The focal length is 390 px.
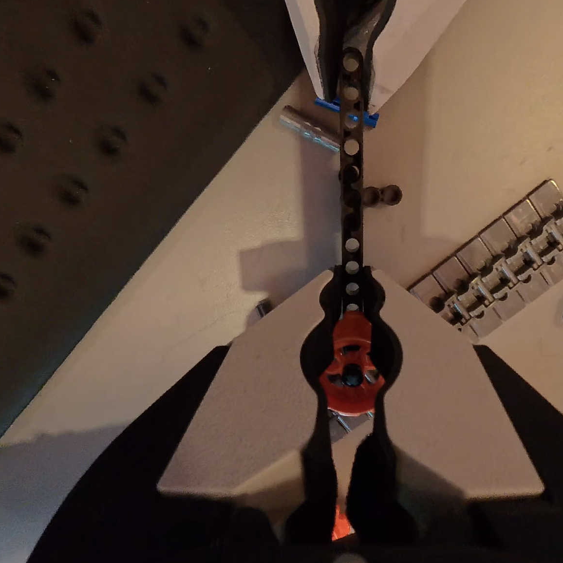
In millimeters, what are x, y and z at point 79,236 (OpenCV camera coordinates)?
(-66, -14, 151)

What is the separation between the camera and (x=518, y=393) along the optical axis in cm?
7.3

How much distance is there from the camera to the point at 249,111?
0.471ft

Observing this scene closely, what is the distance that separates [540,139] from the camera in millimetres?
141

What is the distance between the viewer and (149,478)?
0.068 meters

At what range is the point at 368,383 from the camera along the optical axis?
0.434ft

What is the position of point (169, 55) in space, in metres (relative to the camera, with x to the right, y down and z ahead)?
(-0.032, -0.069, 0.135)

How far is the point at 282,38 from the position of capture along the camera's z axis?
13.4cm

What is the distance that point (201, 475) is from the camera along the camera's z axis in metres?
0.067

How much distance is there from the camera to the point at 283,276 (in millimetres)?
165

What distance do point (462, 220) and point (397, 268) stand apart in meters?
0.033

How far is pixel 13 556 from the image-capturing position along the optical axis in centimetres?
20.7

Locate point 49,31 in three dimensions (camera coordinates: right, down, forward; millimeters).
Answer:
(-66, -74, 139)
